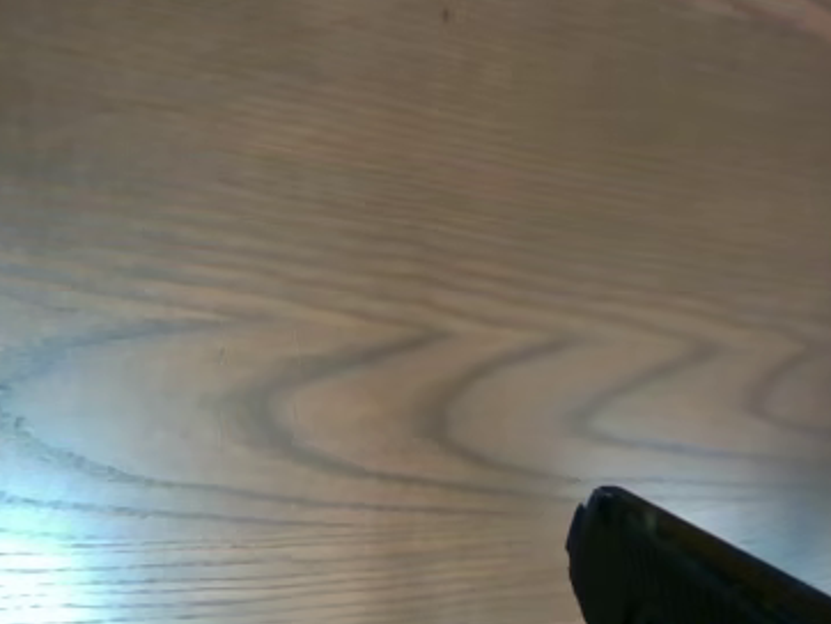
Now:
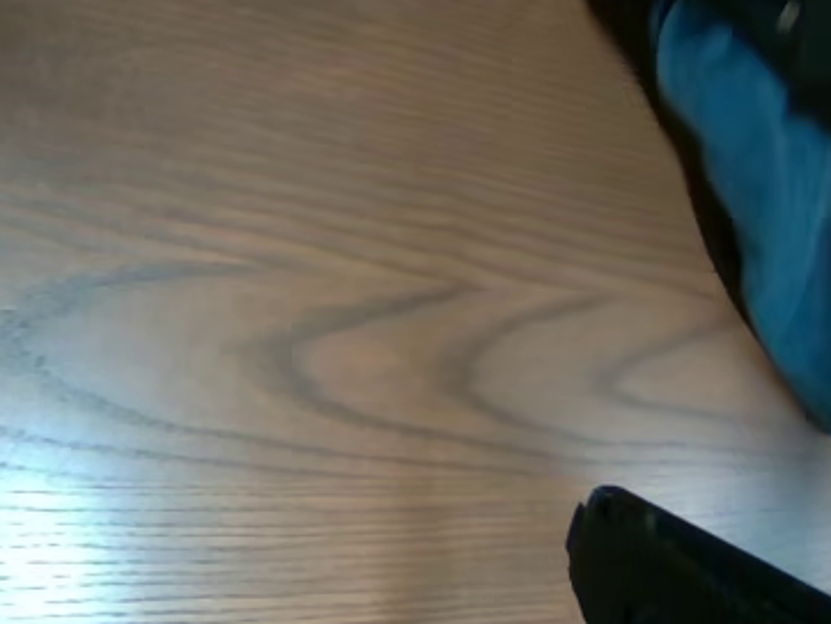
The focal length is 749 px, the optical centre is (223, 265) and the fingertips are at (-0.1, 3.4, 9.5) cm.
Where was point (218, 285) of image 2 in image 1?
[191, 341]
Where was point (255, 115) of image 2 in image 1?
[221, 175]
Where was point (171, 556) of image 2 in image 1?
[154, 612]
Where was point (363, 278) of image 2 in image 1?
[334, 329]
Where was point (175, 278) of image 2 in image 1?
[149, 336]
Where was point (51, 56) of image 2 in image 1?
[21, 125]
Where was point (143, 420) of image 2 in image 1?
[122, 477]
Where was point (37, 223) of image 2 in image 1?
[12, 287]
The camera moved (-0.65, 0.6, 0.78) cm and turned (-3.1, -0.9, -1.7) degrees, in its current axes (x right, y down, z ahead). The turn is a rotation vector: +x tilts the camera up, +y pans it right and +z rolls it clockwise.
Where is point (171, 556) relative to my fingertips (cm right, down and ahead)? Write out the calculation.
Match in image 1: (154, 612)
Lens distortion: small
Corrected for the turn = (154, 612) rotated by (3.1, 0.9, 1.7) degrees = (158, 562)
Shift in x = 158 - 171 = -13 px
Pixels from centre = 158 - 223 = -65 px
Depth = (focal length · move right - pixels from centre · move ahead) / shift = (749 · (-0.65) - (-65) · 0.78) / (-13) = (-486.85 - (-50.7)) / (-13) = -436.15 / (-13) = 33.5 cm
Right of the camera = (x - centre x) · depth / focal length = (171 - 223) · 33.5 / 749 = -2.3 cm
Down from the camera = (y - centre y) · depth / focal length = (556 - 265) · 33.5 / 749 = 13.0 cm
From the fingertips = (right, down, depth) - fingertips = (-2.3, 13.0, 33.5) - (-0.1, 3.4, 9.5) = (-2.2, 9.6, 24.0) cm
Between the fingers? no
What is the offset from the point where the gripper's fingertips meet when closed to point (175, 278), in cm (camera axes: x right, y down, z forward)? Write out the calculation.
Match in image 1: (149, 336)
Lens distortion: small
Corrected for the turn = (149, 336) rotated by (3.1, 0.9, 1.7) degrees = (160, 293)
Shift in x = 160 - 175 = -15 px
Pixels from centre = 160 - 223 = -63 px
Depth = (focal length · move right - pixels from centre · move ahead) / shift = (749 · (-0.65) - (-63) · 0.78) / (-15) = (-486.85 - (-49.14)) / (-15) = -437.71 / (-15) = 29.2 cm
Right of the camera = (x - centre x) · depth / focal length = (175 - 223) · 29.2 / 749 = -1.9 cm
Down from the camera = (y - centre y) · depth / focal length = (278 - 265) · 29.2 / 749 = 0.5 cm
From the fingertips = (right, down, depth) - fingertips = (-1.9, 0.5, 29.2) - (-0.1, 3.4, 9.5) = (-1.8, -2.9, 19.7) cm
Between the fingers? no
